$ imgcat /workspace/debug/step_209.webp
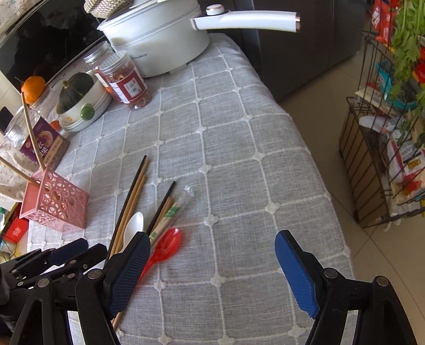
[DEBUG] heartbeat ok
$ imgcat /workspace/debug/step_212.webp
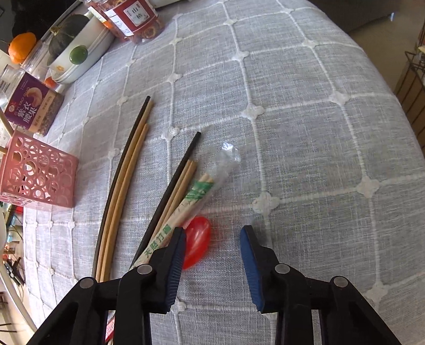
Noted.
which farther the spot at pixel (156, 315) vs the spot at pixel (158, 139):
the spot at pixel (158, 139)
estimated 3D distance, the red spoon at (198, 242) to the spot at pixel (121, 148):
126 millimeters
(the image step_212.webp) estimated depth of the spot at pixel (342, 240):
99 millimeters
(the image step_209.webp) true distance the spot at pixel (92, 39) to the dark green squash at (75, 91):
266 millimeters
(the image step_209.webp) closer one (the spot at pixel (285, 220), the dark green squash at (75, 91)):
the spot at pixel (285, 220)
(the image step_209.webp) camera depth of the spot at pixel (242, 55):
373 millimeters
